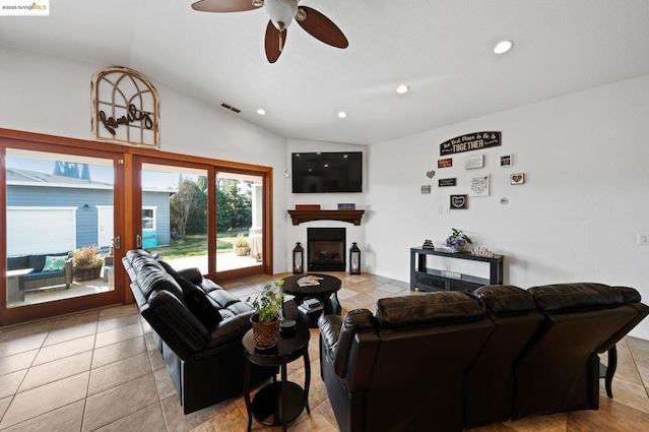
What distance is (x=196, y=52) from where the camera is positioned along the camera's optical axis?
119 inches

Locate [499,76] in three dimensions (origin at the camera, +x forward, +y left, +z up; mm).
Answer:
(2928, -2098, 1671)

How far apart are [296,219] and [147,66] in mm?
3594

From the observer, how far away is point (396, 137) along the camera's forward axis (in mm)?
5060

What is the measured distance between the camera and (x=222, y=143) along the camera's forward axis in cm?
459

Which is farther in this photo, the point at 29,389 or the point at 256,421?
the point at 29,389

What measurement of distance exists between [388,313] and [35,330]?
166 inches

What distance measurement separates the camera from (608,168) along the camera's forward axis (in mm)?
2985

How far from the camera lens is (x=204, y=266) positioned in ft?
15.0

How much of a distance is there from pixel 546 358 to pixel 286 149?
17.1 feet

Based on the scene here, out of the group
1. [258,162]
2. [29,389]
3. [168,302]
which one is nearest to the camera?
[168,302]

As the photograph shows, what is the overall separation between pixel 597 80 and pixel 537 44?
4.16 ft

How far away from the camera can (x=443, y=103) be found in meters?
3.61

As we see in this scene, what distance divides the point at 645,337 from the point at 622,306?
7.81 ft

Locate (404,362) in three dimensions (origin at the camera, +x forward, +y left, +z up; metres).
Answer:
(1.31, -0.43, -0.78)

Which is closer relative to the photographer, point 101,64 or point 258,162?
point 101,64

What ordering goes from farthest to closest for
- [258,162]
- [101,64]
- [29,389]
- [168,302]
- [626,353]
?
[258,162]
[101,64]
[626,353]
[29,389]
[168,302]

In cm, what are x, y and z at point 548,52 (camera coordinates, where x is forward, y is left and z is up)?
(250, -230, 167)

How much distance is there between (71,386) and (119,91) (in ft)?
12.1

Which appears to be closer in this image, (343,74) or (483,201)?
(343,74)

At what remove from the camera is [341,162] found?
5.48 metres

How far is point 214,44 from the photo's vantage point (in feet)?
9.24

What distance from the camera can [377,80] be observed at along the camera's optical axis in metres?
3.19
